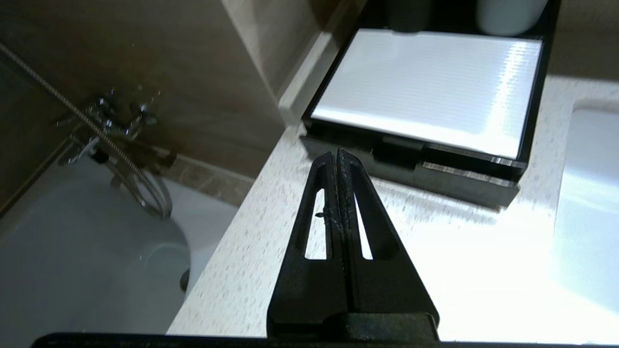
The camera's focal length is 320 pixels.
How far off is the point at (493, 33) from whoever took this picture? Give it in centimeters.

approx. 32.8 cm

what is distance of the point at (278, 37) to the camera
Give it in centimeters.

approx. 35.2 cm

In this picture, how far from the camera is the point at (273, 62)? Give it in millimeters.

approx. 357 mm

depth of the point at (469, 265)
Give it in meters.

approx. 0.291 m

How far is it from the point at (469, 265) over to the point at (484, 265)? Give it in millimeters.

approx. 12 mm

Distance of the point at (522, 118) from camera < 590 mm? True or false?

true

